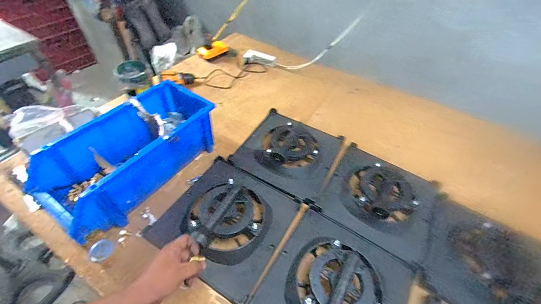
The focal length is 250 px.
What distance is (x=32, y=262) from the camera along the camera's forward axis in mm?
1217

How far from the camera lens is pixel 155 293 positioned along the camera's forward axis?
0.40m

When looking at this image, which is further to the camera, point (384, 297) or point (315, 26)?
point (315, 26)

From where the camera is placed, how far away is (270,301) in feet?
1.81

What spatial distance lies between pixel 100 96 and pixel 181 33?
3.835 feet

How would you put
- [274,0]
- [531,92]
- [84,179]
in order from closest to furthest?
[84,179]
[531,92]
[274,0]

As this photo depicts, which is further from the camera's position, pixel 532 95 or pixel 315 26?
pixel 315 26

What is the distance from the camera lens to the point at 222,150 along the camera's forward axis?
2.755ft

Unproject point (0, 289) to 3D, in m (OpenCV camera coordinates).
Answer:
(-1.238, 0.629, 1.140)

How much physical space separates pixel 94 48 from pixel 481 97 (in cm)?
245.4

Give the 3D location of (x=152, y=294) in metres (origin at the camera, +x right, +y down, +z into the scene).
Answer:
(-0.189, 0.229, 0.400)

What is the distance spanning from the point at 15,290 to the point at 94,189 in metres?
1.17

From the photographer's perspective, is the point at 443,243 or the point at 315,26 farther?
the point at 315,26

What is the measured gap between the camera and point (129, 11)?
1375 millimetres

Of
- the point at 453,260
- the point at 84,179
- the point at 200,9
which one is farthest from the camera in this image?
the point at 200,9

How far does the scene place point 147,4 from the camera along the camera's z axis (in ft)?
4.52

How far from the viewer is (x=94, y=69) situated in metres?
2.05

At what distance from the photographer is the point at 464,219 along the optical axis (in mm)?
675

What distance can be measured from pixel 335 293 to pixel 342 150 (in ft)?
1.56

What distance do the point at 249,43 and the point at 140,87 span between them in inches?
24.70

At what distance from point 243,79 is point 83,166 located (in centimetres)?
68.9

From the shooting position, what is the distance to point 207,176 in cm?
73.5

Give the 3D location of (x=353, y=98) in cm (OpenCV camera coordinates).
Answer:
(35.5, -23.0, 106.3)
